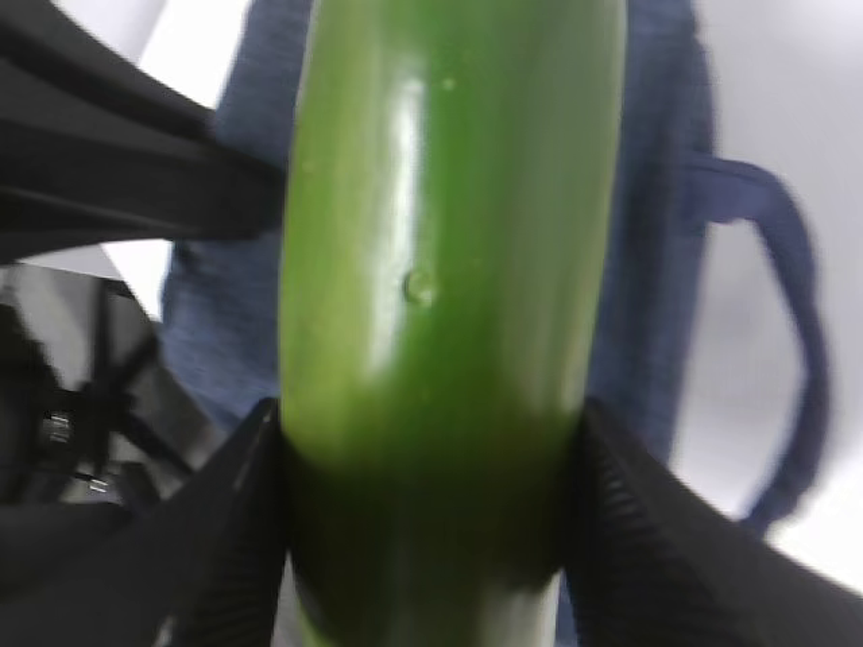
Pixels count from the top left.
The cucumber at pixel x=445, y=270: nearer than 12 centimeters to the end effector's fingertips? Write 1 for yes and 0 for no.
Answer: 1
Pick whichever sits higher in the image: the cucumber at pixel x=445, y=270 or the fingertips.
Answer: the cucumber at pixel x=445, y=270
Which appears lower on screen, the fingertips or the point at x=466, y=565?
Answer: the point at x=466, y=565
